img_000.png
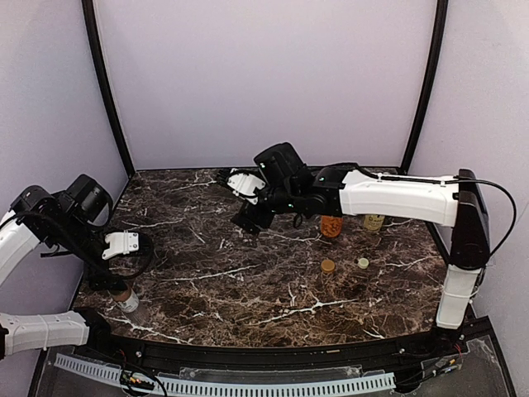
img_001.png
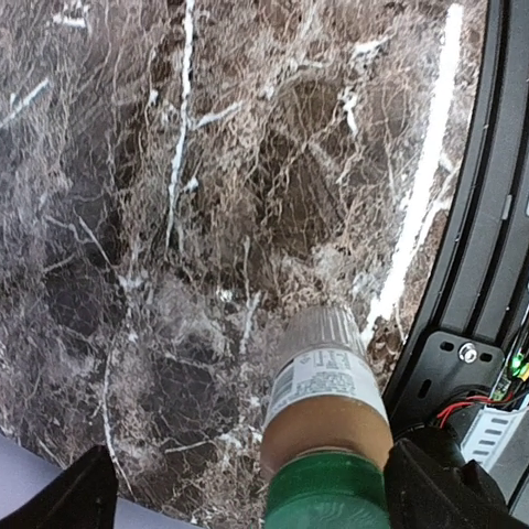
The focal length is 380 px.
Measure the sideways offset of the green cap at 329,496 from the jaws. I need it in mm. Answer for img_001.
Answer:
Right by 22 millimeters
